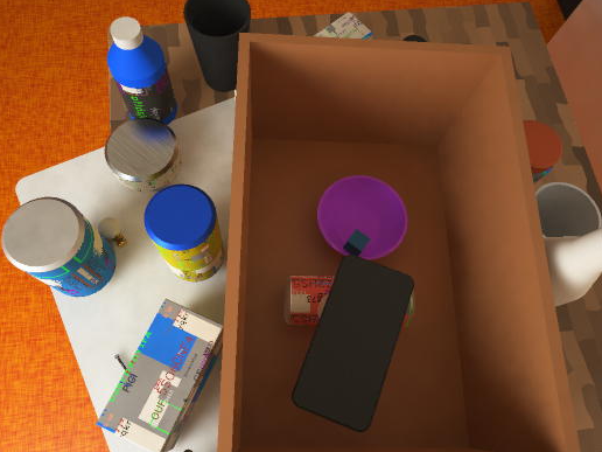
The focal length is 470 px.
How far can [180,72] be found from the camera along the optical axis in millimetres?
627

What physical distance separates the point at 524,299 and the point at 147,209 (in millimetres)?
340

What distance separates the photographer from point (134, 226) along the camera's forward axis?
544 millimetres

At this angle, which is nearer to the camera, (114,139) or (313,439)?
(313,439)

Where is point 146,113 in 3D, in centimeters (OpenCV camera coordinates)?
(-18.6, -13.4, 56.2)

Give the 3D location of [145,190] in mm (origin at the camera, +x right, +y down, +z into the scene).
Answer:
(-186, -41, 555)

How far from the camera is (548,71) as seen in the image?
68.1cm

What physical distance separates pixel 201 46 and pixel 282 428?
42.9 cm

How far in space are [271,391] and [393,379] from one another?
5.27 inches

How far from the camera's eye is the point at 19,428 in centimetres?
104.1

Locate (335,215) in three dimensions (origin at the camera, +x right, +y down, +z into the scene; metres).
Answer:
(0.041, -0.012, 0.563)

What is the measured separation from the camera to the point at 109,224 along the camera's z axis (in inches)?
20.38

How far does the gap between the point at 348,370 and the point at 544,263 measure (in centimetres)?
18.5

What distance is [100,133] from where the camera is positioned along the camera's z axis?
1.332m

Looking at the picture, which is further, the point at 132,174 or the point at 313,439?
the point at 132,174

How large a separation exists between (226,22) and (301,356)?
0.411m

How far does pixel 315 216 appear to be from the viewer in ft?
1.856

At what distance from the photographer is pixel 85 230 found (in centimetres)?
43.1

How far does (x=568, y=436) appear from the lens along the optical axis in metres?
0.339

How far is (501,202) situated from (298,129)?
251mm
